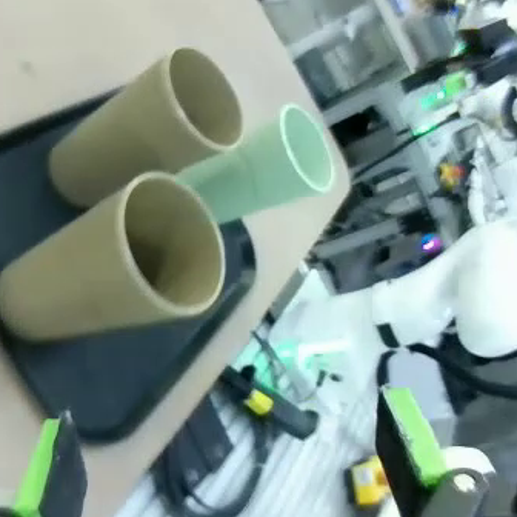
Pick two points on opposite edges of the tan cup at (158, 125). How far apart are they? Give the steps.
Actual size ≈ 16.9 cm
Edges: (56, 187), (228, 83)
Size in the image = √((228 - 56)² + (187 - 83)²) = 201 px
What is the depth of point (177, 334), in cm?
52.6
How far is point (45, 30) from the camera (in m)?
0.53
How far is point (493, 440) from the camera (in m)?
3.19
